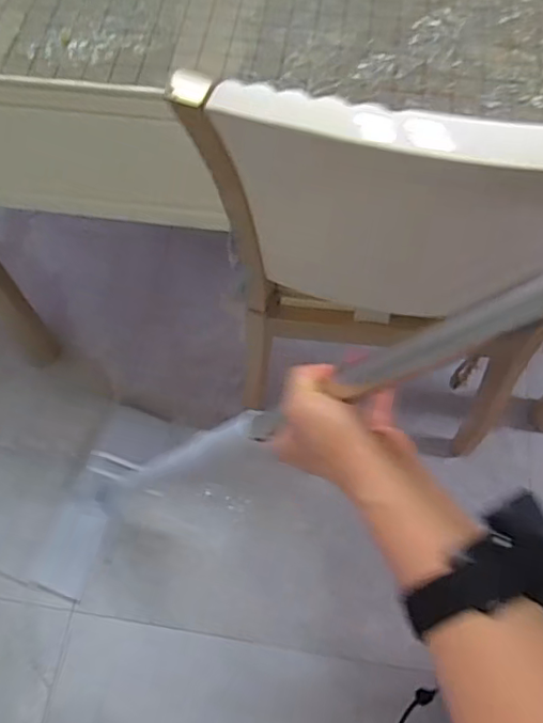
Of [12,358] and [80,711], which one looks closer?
[80,711]

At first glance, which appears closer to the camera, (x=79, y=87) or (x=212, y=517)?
(x=79, y=87)

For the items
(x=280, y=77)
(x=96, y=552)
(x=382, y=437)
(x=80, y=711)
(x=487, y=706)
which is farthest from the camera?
(x=96, y=552)

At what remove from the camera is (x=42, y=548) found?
1.151 metres

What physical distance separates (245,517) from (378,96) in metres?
0.821

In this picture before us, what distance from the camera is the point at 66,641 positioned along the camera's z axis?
3.579 ft

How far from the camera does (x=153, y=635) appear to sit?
3.564 ft

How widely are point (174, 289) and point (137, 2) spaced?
781mm

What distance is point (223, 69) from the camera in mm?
582

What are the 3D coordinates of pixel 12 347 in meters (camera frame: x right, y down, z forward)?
(-0.566, -0.029, 1.341)

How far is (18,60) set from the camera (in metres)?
0.588

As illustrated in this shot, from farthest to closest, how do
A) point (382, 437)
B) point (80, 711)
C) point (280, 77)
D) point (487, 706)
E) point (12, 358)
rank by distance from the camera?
point (12, 358), point (80, 711), point (280, 77), point (382, 437), point (487, 706)

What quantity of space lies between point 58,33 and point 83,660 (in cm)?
97.0

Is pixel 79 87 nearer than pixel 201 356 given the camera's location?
Yes

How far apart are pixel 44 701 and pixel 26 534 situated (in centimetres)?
28.3

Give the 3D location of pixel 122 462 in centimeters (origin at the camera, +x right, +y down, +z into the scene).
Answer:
(-23.3, 15.8, 96.2)

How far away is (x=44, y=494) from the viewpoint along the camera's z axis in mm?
1196

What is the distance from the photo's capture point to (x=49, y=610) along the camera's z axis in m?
1.111

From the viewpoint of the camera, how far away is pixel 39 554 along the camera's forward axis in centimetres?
114.6

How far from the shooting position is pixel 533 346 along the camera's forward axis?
0.868m

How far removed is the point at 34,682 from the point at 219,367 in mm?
663

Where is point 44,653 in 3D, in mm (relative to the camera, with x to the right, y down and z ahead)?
(-399, 510, 1084)

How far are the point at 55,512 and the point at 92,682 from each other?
308 mm
